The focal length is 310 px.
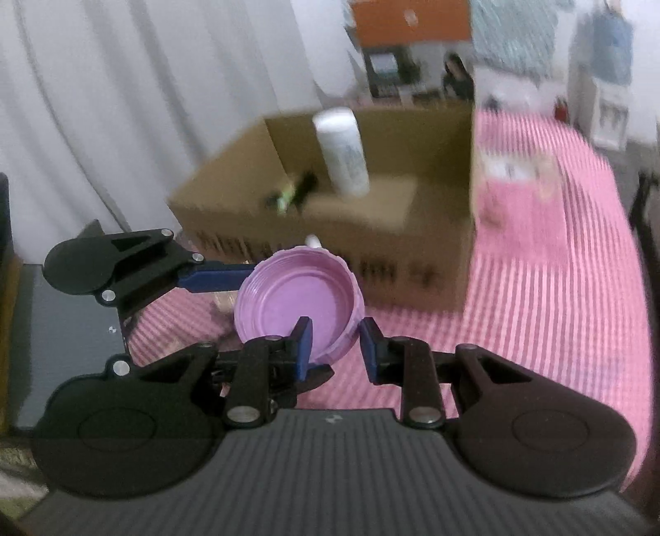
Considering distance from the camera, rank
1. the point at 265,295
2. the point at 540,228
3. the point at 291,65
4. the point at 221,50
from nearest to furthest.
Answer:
the point at 265,295 < the point at 540,228 < the point at 221,50 < the point at 291,65

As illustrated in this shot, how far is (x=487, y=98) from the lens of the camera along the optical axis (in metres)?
1.472

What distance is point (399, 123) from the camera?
37.8 cm

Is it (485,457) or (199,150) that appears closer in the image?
(485,457)

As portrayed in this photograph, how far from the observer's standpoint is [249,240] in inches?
12.39

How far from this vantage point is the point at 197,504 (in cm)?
3.4

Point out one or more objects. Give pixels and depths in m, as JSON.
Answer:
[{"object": "white bottle", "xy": [342, 152], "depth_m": 0.371}, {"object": "cardboard box", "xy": [330, 198], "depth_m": 0.444}, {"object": "pink lid", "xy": [297, 297], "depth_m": 0.161}, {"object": "striped cloth", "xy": [536, 288], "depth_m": 0.288}]

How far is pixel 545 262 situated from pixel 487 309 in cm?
11.0

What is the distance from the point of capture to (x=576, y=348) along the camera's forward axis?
22.7 cm

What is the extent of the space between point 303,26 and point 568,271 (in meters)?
1.916

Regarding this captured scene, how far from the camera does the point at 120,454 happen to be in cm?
3.9

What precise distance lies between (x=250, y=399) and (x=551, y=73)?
1.836 metres

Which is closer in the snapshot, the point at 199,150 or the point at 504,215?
the point at 504,215

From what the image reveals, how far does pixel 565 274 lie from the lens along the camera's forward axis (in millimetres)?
290

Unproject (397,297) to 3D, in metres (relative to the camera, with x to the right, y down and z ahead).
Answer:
(0.060, 0.036, 0.294)

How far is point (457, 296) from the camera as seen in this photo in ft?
0.854

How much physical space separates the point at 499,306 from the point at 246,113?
5.071ft

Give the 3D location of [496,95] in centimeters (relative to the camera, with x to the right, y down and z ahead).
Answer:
(93.4, -96.6, 144.4)
